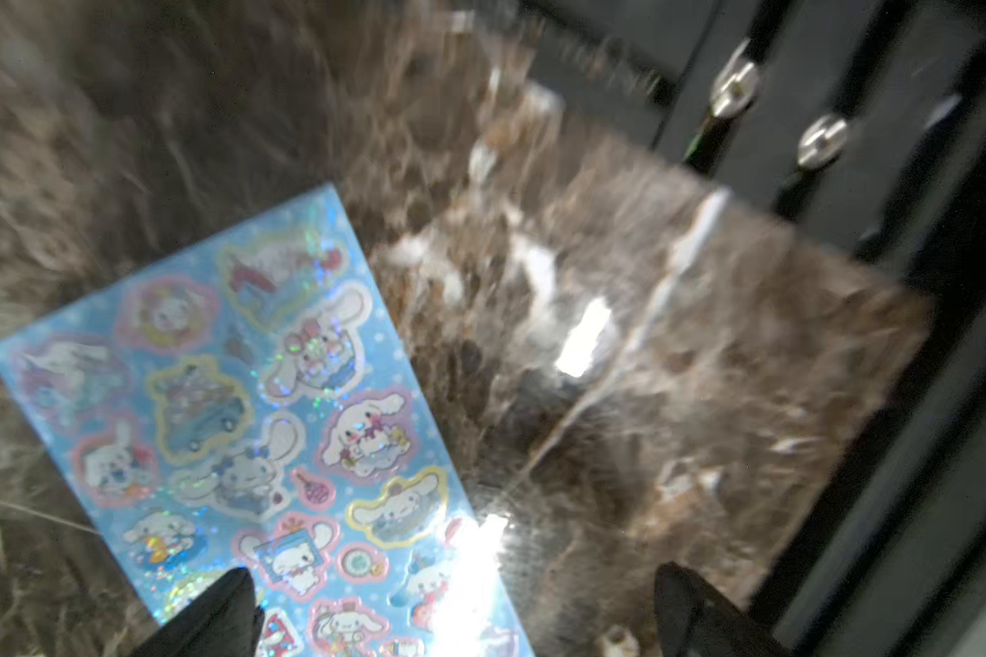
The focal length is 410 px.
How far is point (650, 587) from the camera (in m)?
0.12
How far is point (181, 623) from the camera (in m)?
0.07
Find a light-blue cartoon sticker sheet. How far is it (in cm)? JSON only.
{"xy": [216, 391], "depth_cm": 9.6}
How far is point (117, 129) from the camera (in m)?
0.08
